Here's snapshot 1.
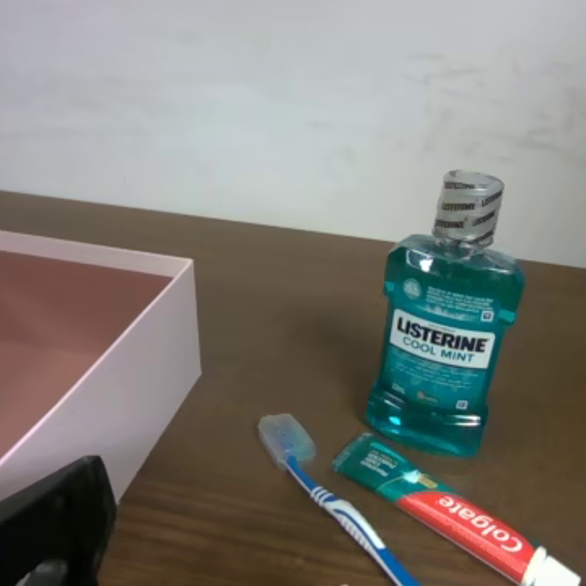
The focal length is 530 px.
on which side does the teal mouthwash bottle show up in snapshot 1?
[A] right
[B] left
[A]
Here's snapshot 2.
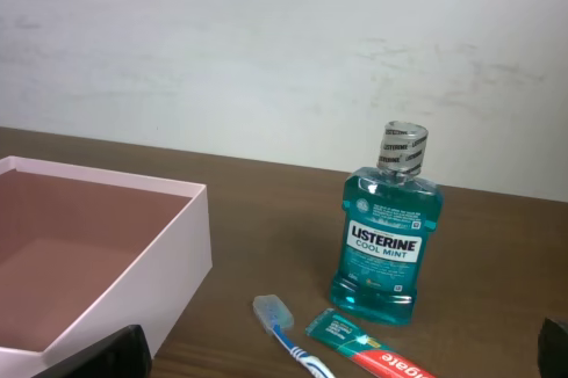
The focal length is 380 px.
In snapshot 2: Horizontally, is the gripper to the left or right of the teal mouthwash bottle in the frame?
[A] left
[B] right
[A]
